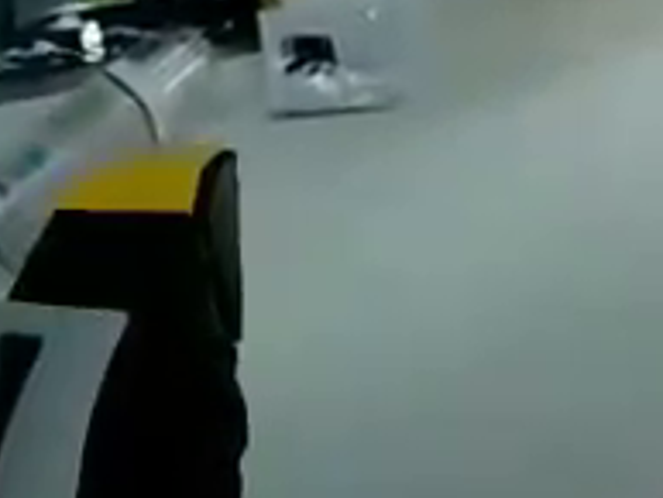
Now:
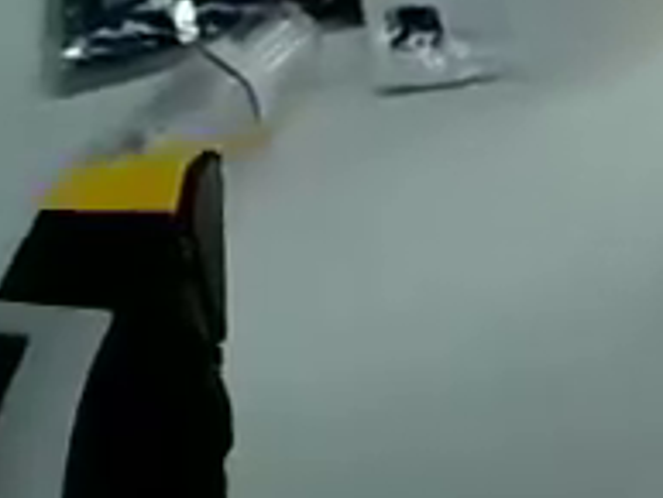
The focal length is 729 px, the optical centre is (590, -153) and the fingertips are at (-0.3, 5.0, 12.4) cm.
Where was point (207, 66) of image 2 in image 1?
[108, 86]
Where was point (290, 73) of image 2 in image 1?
[185, 96]
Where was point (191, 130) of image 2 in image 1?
[90, 146]
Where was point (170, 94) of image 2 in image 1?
[72, 111]
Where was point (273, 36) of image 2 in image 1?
[169, 59]
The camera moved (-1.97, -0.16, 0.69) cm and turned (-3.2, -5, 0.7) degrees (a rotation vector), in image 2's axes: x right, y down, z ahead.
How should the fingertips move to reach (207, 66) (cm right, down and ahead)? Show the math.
In image 1: (108, 86)
Lens distortion: too large to triangulate
Estimated depth: about 21.9 cm
Right of the camera: about -13.3 cm
Down from the camera: about 7.6 cm
Offset = (right, down, depth) - fingertips = (-13.3, 7.6, 21.9) - (-0.3, 5.0, 12.4) = (-13.0, 2.6, 9.5) cm
Is that point where the fingertips would close? no
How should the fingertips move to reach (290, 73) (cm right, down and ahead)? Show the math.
In image 1: (185, 96)
Lens distortion: too large to triangulate
Estimated depth: about 24.4 cm
Right of the camera: about -11.1 cm
Down from the camera: about 8.4 cm
Offset = (right, down, depth) - fingertips = (-11.1, 8.4, 24.4) - (-0.3, 5.0, 12.4) = (-10.8, 3.4, 12.0) cm
Is that point where the fingertips would close? no
